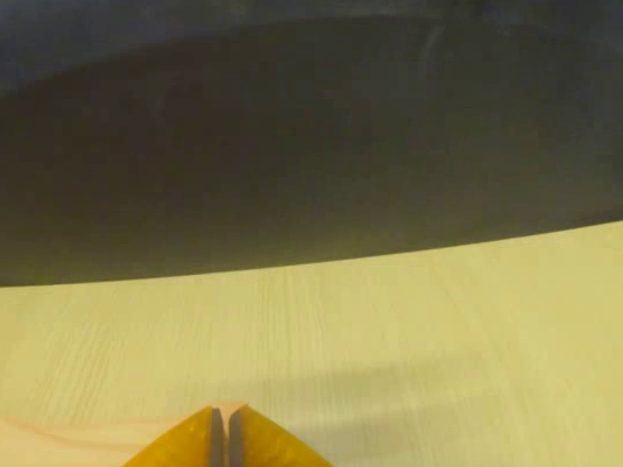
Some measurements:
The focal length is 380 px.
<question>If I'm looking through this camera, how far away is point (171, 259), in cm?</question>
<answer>28.4</answer>
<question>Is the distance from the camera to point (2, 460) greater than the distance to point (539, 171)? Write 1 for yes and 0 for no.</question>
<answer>0</answer>
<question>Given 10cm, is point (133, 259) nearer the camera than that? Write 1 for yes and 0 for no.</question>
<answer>0</answer>
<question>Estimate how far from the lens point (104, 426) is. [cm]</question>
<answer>16.4</answer>
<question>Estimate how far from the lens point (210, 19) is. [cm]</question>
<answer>18.7</answer>
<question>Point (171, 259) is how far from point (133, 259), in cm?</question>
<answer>3.5</answer>
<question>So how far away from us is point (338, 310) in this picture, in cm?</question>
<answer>24.8</answer>
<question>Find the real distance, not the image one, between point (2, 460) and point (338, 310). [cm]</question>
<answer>25.2</answer>
